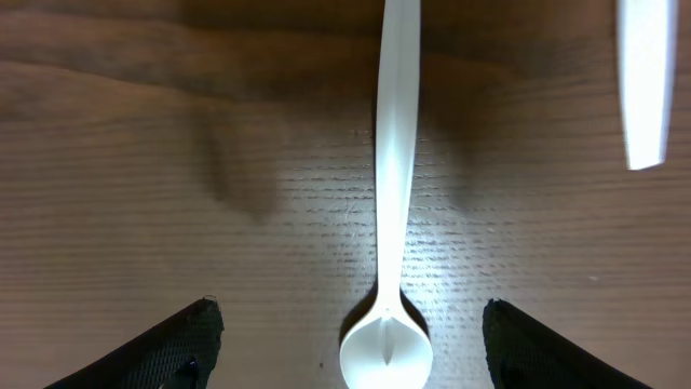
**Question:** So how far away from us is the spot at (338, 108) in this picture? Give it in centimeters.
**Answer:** 10.7 cm

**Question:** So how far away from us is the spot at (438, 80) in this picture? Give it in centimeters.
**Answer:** 10.2 cm

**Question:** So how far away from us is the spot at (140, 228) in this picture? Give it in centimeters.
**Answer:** 12.8 cm

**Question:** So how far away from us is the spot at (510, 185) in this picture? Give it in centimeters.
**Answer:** 11.4 cm

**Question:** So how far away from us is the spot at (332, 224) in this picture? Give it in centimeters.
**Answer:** 12.3 cm

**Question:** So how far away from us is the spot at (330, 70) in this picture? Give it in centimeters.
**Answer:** 10.3 cm

